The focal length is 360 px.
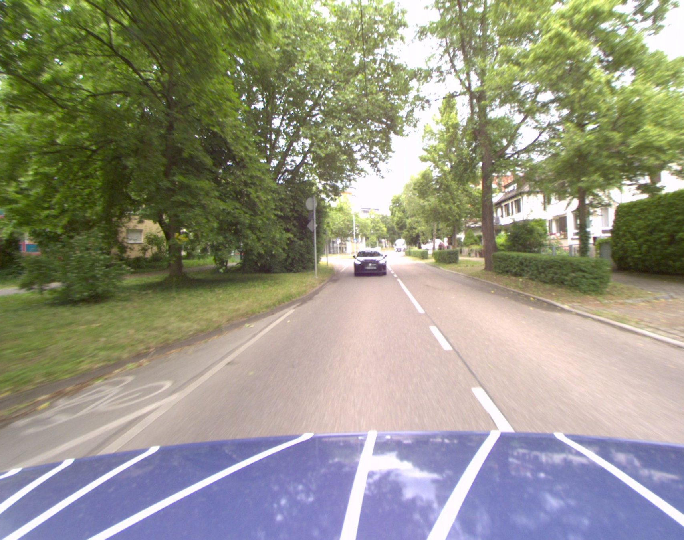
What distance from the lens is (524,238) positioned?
46.9ft

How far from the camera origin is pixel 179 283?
1365 cm

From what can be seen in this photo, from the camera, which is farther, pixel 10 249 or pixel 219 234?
pixel 10 249

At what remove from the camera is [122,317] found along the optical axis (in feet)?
28.4

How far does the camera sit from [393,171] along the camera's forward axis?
23975 millimetres

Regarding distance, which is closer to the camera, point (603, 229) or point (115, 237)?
point (115, 237)

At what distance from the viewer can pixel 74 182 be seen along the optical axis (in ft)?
43.1

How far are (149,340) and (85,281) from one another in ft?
14.9

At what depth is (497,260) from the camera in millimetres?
14469

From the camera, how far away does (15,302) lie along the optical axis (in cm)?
1169

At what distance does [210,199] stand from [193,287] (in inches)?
138

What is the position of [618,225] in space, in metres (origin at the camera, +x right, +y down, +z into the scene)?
(10.90, -1.75, 13.30)

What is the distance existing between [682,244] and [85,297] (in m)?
16.7

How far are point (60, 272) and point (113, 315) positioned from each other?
99.4 inches

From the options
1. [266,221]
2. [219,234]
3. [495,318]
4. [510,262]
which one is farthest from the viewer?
[266,221]

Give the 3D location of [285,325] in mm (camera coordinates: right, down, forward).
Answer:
(-1225, 1220, 8341)

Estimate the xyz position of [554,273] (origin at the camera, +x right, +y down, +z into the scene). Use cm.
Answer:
(611, 10, 995)

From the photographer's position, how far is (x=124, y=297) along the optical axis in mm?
12211

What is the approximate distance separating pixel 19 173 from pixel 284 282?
29.1 ft

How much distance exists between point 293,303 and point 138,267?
25.5 meters

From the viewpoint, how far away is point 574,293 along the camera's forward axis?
8.98m

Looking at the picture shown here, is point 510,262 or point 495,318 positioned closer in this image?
point 495,318

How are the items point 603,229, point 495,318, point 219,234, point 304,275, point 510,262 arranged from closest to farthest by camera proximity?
point 495,318
point 219,234
point 510,262
point 304,275
point 603,229
